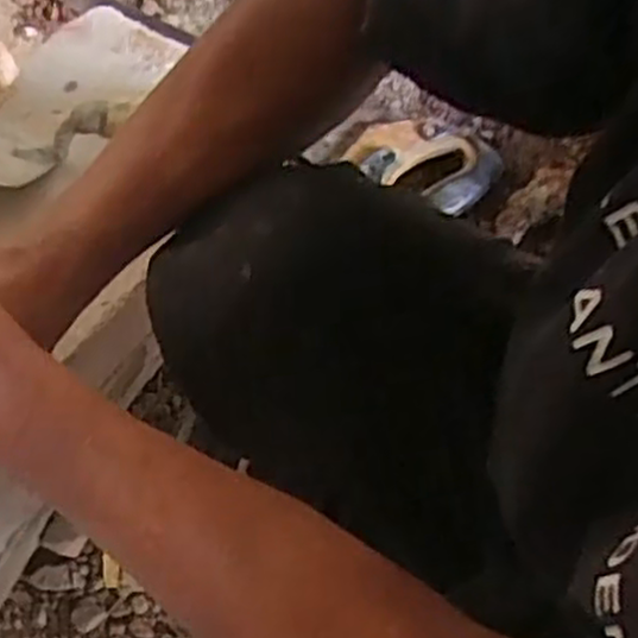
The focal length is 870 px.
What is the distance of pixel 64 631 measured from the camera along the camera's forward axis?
2.031ft

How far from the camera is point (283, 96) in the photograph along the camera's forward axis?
14.99 inches

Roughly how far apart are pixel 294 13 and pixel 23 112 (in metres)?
0.289

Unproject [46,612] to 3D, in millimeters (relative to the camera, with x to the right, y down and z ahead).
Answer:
(-205, 222, 624)

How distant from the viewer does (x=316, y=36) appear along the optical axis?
0.375m

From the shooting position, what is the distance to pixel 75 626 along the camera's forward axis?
0.623 metres

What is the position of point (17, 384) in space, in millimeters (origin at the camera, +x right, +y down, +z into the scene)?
(-100, 22, 275)

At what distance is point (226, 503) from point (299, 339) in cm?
10.0

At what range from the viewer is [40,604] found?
62.6 centimetres

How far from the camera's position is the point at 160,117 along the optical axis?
389mm

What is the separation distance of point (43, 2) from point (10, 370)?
30.32 inches

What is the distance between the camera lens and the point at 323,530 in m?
0.328

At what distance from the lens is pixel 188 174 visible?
39.0 centimetres

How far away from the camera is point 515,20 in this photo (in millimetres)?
330

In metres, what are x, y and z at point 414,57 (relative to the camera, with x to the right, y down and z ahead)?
(0.035, -0.102, 0.359)

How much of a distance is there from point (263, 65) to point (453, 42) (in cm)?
8.1
